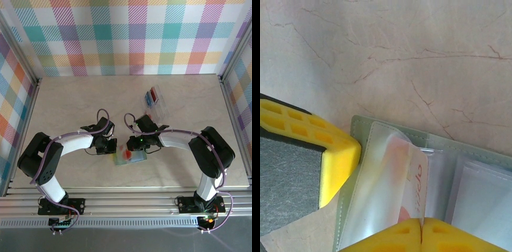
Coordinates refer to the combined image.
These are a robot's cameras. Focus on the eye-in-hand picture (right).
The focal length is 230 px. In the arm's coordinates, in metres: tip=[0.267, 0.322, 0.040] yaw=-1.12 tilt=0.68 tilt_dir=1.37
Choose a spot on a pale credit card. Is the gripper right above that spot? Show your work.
Pale credit card: pixel (417, 178)
Where the gripper would land: (452, 209)
Error right in the picture ≈ -0.009 m
Error up in the picture ≈ 0.019 m
Picture right, in the arm's axes = (cos(yaw), sin(yaw)) = (cos(-1.12), sin(-1.12)) = (0.436, -0.900)
Picture up, in the arm's axes = (-sin(yaw), cos(yaw)) = (0.900, 0.436)
Move = error right × picture right + error up × picture up = -0.009 × (0.436, -0.900) + 0.019 × (0.900, 0.436) = (0.013, 0.016) m
Target = tip + move = (0.267, 0.322) + (0.013, 0.016) = (0.280, 0.338) m
Distance to move = √(0.013² + 0.016²) = 0.021 m
Lined up (within 0.02 m)? 0.021 ≥ 0.02, so no
